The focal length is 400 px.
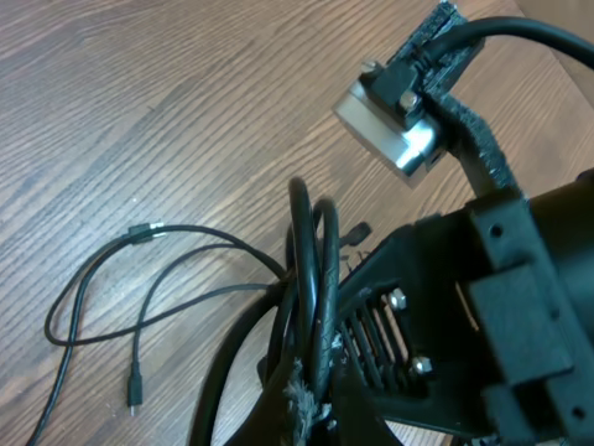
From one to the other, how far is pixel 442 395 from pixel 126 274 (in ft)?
1.01

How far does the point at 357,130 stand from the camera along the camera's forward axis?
5.62 inches

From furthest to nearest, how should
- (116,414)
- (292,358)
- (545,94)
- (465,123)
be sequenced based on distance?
(545,94) → (116,414) → (465,123) → (292,358)

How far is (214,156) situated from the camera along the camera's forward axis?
1.367ft

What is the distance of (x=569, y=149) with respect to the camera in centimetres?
65.8

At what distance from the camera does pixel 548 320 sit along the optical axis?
9.1cm

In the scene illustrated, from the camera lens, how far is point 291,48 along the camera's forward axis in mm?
484

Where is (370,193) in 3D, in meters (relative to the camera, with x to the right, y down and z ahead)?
(0.089, -0.035, 0.480)

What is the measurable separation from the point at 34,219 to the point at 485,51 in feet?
2.15

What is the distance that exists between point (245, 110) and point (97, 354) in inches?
10.81

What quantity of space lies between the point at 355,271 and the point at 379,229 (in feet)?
1.12

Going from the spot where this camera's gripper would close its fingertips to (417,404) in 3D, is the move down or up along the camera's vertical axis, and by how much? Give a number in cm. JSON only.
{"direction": "down", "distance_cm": 2.3}

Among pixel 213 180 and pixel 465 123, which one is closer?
pixel 465 123

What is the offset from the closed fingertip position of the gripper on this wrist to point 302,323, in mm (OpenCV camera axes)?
(-4, -12, -6)

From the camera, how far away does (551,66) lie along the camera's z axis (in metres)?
0.69

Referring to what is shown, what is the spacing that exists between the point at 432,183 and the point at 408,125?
16.16 inches

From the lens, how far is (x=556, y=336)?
0.296 ft

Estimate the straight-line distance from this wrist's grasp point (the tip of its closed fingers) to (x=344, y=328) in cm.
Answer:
4.6

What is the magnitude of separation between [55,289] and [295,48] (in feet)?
1.18

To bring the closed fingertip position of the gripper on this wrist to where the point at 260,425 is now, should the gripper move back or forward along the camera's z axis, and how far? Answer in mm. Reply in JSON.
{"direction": "back", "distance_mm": 36}

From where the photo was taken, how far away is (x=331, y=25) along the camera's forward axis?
51.7 centimetres

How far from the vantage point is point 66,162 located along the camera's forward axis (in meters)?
0.36

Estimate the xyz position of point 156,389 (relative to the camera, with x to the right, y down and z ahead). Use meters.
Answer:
(-0.119, 0.142, 0.349)

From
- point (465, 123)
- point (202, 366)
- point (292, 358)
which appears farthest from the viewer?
point (202, 366)

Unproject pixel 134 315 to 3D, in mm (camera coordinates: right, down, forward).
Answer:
(-140, 80, 356)

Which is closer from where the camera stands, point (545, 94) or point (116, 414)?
point (116, 414)

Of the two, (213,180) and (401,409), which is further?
(213,180)
